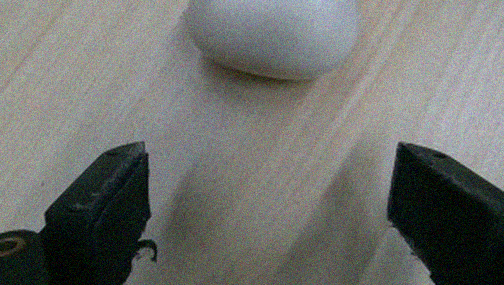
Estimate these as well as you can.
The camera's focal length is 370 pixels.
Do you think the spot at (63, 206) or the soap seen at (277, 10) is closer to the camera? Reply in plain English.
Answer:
Between the spot at (63, 206) and the soap seen at (277, 10), the one that comes first in depth is the spot at (63, 206).
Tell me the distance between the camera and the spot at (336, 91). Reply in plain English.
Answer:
The camera depth at the spot at (336, 91) is 12.7 centimeters.
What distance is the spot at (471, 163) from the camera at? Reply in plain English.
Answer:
The distance from the camera to the spot at (471, 163) is 12.2 centimeters.
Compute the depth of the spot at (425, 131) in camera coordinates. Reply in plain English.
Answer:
The distance between the lens and the spot at (425, 131) is 12.4 centimeters.
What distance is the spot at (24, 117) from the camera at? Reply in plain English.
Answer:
In camera coordinates, the spot at (24, 117) has a depth of 12.6 centimeters.
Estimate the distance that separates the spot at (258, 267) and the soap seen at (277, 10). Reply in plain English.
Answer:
The vector from the spot at (258, 267) to the soap seen at (277, 10) has a length of 7.7 centimeters.
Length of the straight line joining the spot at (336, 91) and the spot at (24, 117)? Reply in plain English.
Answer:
The segment joining the spot at (336, 91) and the spot at (24, 117) has a length of 11.0 centimeters.
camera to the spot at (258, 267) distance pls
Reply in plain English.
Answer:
Looking through the camera, the spot at (258, 267) is about 11.6 centimeters away.
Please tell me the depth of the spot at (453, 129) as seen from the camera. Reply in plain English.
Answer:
The z-distance from the camera to the spot at (453, 129) is 12.4 centimeters.
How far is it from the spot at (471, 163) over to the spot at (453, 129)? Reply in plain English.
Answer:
Measured in 3D, the distance from the spot at (471, 163) to the spot at (453, 129) is 1.2 centimeters.
